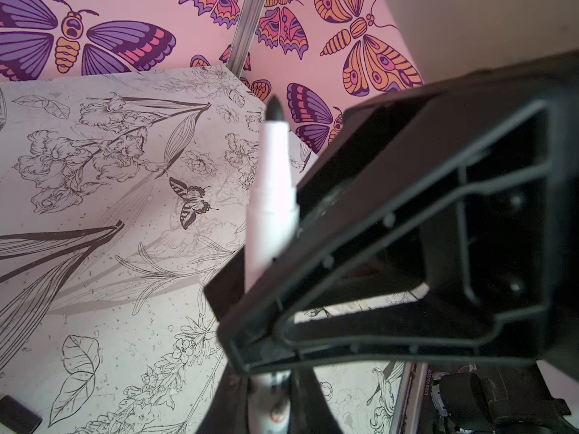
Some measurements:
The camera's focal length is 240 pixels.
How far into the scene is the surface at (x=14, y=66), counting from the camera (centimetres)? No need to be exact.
32

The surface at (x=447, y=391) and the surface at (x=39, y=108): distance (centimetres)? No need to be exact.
71

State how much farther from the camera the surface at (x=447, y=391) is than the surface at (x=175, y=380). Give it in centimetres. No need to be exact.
13

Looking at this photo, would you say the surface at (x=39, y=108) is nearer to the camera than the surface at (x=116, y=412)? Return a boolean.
false

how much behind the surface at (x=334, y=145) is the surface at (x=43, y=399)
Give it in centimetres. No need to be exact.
11

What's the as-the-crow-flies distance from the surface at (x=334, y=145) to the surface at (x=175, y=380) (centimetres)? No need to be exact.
28

